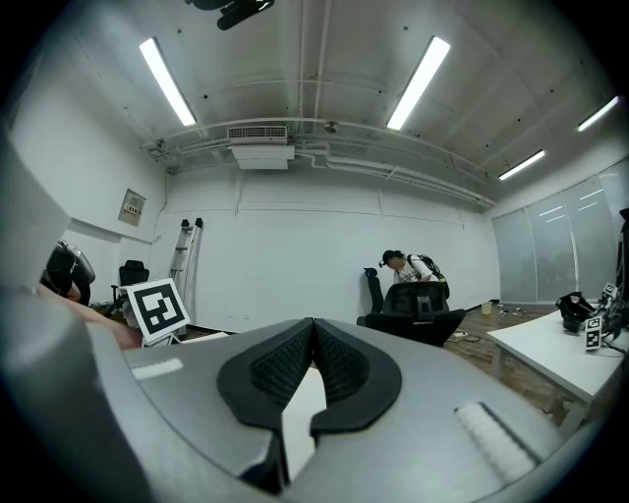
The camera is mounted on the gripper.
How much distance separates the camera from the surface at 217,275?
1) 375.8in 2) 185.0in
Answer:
1) 375.8in
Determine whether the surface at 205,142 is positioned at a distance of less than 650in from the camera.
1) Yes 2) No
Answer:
1) Yes
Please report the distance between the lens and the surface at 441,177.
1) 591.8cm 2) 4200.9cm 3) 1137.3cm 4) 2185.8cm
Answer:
3) 1137.3cm
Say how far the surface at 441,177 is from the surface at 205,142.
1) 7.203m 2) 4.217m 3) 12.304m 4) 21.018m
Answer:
4) 21.018m
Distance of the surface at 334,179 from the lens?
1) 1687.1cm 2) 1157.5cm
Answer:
2) 1157.5cm
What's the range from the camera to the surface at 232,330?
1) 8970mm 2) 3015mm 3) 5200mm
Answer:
1) 8970mm
